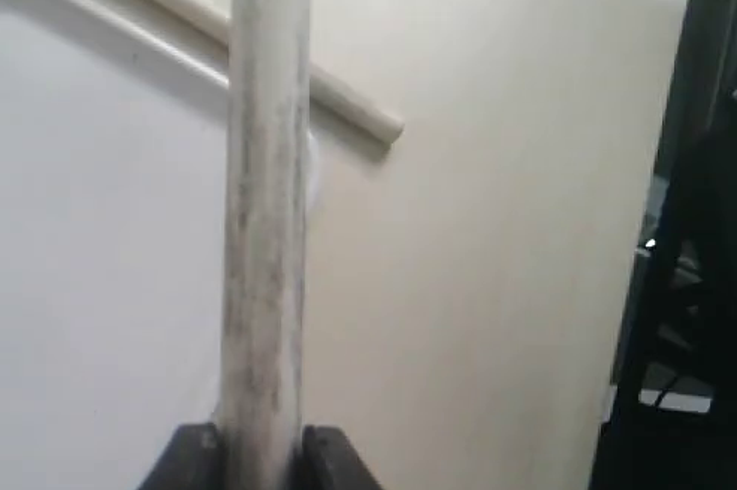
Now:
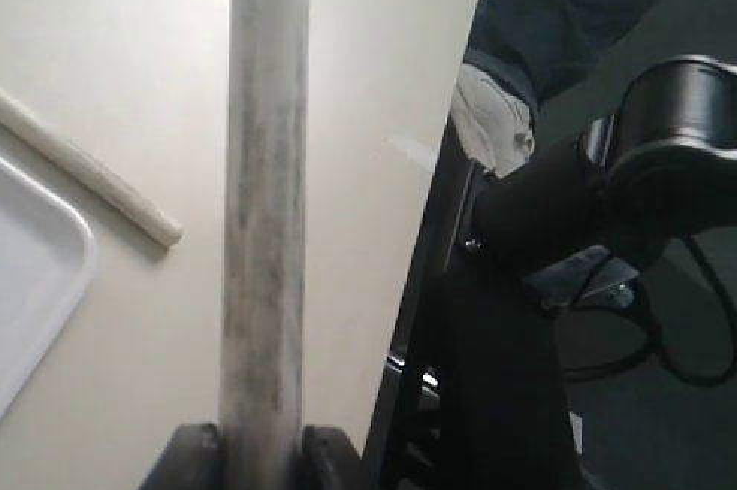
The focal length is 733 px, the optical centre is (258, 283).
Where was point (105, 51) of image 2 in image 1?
out of view
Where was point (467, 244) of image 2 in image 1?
[733, 94]
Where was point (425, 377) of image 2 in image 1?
[680, 256]
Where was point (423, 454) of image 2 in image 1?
[680, 336]
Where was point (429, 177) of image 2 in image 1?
[681, 14]
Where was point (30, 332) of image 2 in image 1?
hidden
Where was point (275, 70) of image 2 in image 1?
moved
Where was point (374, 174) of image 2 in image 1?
[612, 28]
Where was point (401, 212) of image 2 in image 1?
[647, 69]
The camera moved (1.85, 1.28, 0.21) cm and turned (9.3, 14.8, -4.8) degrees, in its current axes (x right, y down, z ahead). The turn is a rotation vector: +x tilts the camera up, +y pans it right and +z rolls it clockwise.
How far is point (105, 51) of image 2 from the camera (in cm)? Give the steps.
In image 1: out of view, so can't triangulate
Depth ≈ 42.6 cm
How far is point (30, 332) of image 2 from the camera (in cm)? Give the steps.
In image 1: hidden, so can't triangulate
Depth ≈ 34.0 cm
